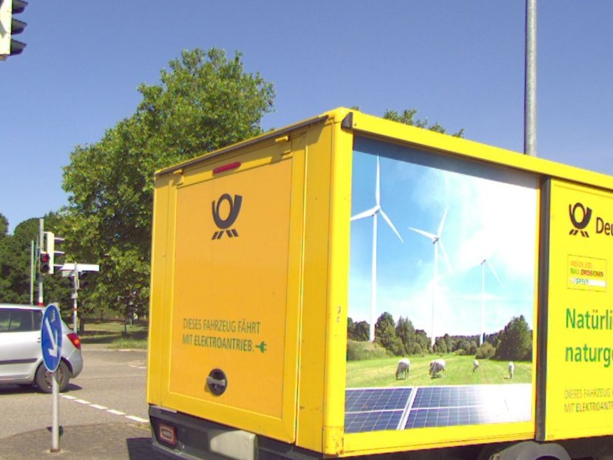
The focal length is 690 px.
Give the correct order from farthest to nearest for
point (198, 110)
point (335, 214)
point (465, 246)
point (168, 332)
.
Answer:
point (465, 246) > point (335, 214) > point (198, 110) > point (168, 332)

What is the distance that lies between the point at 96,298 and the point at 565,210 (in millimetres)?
2706

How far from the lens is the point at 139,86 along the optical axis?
274 cm

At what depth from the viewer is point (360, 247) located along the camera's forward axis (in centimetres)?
321

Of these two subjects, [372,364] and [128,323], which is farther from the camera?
[372,364]

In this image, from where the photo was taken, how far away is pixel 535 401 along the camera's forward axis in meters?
3.94

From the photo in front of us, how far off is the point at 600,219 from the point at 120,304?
119 inches

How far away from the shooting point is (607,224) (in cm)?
445

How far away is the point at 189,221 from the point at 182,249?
118 mm

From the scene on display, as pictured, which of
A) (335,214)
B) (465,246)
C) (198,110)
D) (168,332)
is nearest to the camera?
(168,332)

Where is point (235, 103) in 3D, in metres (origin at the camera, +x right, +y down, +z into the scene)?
(-0.29, -0.48, 2.76)

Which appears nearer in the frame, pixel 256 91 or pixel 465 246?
pixel 256 91

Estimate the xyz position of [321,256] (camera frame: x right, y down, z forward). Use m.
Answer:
(0.06, 0.11, 3.08)

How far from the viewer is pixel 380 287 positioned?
10.8 feet

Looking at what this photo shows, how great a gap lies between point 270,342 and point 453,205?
1205mm

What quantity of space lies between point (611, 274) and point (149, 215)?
3037 millimetres

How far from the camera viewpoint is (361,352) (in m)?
3.19

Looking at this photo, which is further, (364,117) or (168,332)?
(364,117)

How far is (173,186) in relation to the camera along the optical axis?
8.44ft

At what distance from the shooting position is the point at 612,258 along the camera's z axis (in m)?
4.50

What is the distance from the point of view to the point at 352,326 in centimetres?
316

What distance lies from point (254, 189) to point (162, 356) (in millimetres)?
768

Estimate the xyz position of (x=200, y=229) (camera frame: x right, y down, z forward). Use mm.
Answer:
(-417, -3, 2670)
